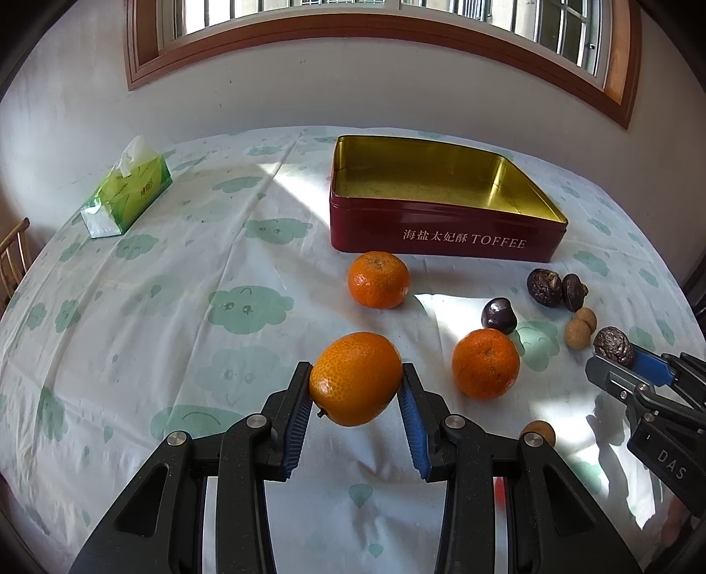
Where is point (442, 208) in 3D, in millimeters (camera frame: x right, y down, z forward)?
(66, -68, 190)

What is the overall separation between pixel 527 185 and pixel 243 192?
0.349 meters

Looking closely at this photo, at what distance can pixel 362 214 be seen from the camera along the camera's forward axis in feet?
0.640

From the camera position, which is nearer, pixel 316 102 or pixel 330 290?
pixel 330 290

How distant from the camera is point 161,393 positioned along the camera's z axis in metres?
0.137

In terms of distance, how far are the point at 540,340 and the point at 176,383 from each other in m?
0.263

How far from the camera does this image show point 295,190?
0.972 ft

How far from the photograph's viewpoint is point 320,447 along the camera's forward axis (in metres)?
0.129

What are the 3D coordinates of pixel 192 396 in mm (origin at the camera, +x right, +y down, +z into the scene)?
(-102, 61, 140)

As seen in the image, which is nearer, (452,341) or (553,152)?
(452,341)

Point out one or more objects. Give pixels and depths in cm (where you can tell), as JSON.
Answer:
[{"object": "cloud-print tablecloth", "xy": [177, 317], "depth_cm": 17.7}, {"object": "open red toffee tin", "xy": [441, 229], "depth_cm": 20.4}, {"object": "green tissue pack", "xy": [128, 194]}, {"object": "tangerine", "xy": [354, 379], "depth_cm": 9.6}]

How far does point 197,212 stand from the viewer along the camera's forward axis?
0.269m

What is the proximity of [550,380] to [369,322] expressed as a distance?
0.141m

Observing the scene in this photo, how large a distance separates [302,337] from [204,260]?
0.417 feet

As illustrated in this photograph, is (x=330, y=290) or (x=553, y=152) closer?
(x=330, y=290)

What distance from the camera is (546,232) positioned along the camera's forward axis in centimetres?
20.2

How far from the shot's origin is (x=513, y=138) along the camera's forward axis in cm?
54.5

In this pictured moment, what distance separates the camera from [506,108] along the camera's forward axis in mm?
488
